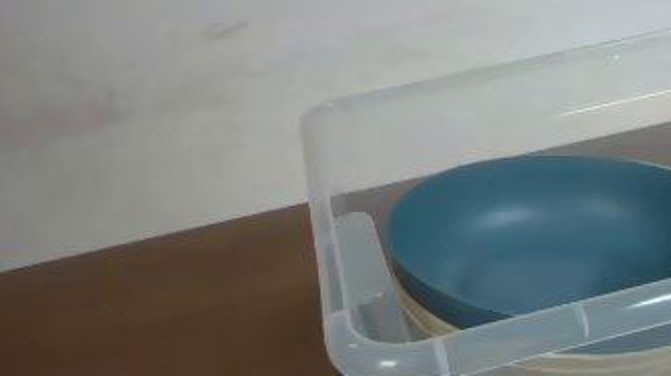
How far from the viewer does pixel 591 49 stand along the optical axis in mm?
418

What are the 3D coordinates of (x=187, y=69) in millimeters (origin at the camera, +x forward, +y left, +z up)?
(590, 124, 100)

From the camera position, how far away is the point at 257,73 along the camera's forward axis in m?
0.592

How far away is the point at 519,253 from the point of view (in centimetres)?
40.4

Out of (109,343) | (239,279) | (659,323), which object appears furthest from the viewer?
(239,279)

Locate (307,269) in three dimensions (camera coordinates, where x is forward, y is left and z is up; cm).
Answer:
(51.8, 2.1, -6.5)

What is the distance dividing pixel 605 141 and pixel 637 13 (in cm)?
21.8

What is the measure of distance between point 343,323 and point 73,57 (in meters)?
0.469

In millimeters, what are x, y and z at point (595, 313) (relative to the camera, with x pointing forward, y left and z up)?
(176, -74, -36)

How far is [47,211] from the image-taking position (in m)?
0.631

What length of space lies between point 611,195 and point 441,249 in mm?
121

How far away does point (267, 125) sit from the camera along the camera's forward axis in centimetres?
61.0

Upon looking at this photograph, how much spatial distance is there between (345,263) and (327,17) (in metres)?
0.377

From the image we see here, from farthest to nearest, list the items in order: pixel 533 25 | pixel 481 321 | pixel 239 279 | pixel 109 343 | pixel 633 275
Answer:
pixel 533 25 > pixel 239 279 > pixel 109 343 > pixel 633 275 > pixel 481 321

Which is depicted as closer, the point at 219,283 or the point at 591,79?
the point at 591,79

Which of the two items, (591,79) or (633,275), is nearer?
(633,275)

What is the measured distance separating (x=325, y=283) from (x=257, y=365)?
0.216 meters

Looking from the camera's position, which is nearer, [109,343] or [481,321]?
[481,321]

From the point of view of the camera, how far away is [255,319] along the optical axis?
46.7cm

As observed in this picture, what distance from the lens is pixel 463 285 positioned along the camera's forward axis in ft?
1.237

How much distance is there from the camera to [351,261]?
25.8 centimetres

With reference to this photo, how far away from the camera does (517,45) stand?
0.592 m

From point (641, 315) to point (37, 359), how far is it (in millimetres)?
443
